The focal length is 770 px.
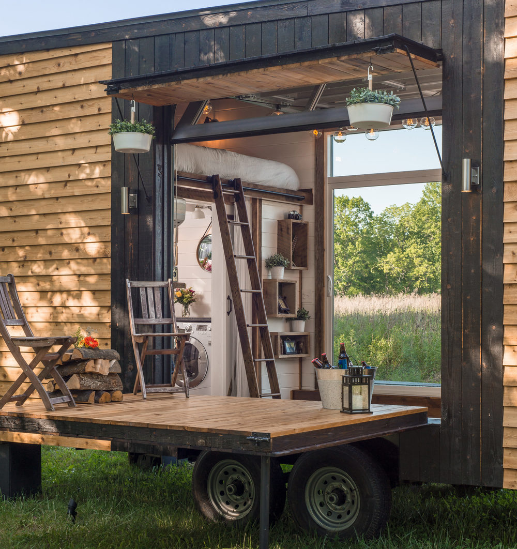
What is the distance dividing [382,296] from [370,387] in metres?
3.93

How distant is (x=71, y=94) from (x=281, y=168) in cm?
274

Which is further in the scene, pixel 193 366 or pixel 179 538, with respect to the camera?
pixel 193 366

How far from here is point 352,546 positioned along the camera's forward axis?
14.0 feet

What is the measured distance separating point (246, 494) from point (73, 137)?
364cm

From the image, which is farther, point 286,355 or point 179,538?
point 286,355

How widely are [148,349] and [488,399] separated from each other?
2727 mm

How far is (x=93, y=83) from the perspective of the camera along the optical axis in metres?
6.72

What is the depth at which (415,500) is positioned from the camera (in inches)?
211

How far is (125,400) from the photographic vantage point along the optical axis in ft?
18.7

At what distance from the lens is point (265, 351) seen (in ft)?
26.0

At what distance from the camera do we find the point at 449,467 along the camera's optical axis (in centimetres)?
490

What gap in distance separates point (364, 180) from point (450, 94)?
3612 millimetres

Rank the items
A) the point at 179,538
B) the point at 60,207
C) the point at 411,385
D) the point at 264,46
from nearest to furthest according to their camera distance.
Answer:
the point at 179,538, the point at 264,46, the point at 60,207, the point at 411,385

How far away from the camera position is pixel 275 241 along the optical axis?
8.92 m

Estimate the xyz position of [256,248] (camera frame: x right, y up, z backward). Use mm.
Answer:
(-20, 292, -8648)

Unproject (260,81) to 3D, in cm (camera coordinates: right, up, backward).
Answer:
(1, 140, -561)

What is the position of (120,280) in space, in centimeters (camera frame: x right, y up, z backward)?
(-116, -5, -654)

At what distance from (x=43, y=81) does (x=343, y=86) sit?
287 centimetres

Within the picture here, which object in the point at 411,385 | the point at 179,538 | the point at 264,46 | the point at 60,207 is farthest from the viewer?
the point at 411,385

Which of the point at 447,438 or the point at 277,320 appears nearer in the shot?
the point at 447,438

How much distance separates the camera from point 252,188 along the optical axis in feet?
27.8

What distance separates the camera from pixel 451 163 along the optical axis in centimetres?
501
